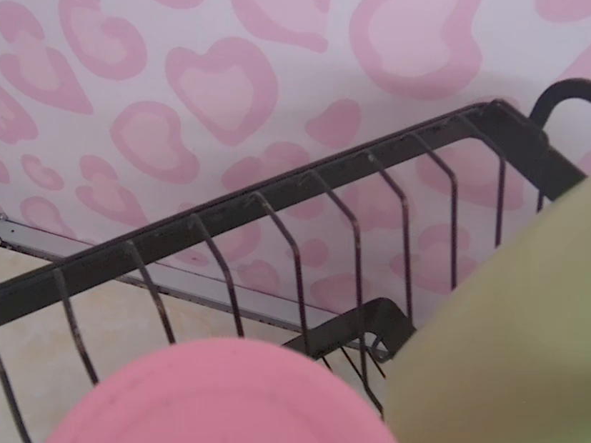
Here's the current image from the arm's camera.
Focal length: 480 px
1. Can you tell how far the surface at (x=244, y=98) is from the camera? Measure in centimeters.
30.9 centimeters from the camera.
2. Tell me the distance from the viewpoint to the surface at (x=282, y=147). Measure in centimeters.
33.2 centimeters or so.
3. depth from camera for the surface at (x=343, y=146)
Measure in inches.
Depth: 12.6 inches.
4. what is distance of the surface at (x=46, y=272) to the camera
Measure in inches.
The camera is 5.7 inches from the surface at (x=46, y=272).
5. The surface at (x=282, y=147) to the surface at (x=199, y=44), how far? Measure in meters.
Estimated: 0.083 meters.
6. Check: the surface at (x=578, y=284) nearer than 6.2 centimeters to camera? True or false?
false
